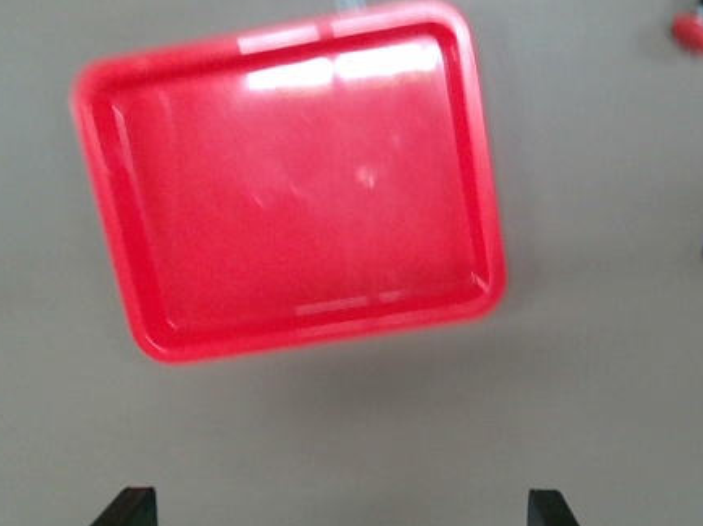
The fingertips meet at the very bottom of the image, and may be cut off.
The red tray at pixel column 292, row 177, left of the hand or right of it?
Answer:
With the gripper as reference, the red tray sits to the left.
